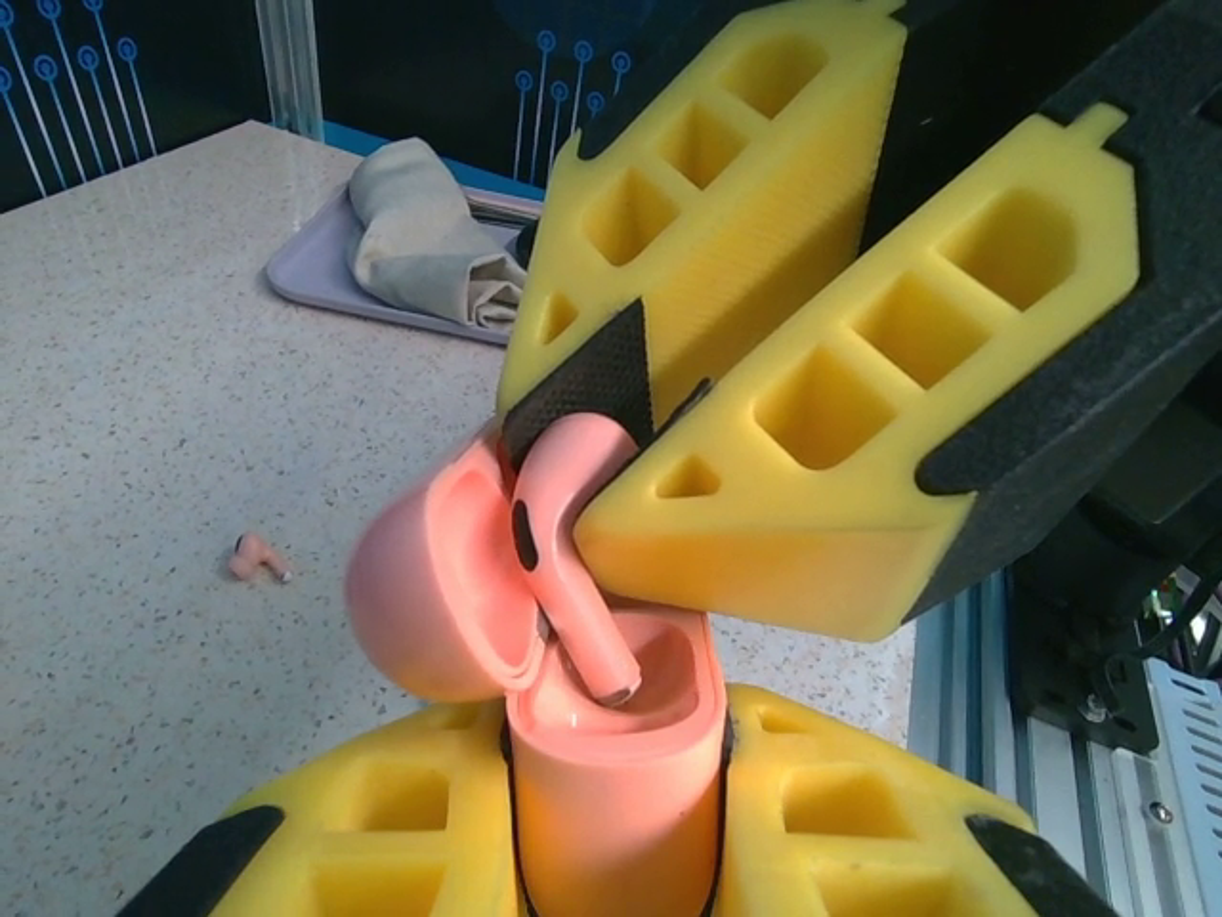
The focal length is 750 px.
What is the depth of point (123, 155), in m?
0.638
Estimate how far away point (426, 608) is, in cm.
6.1
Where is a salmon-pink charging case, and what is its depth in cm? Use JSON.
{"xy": [615, 784], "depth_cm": 6.3}
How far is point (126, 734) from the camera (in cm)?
29.9
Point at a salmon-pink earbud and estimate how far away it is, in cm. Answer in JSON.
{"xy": [564, 535], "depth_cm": 8.0}
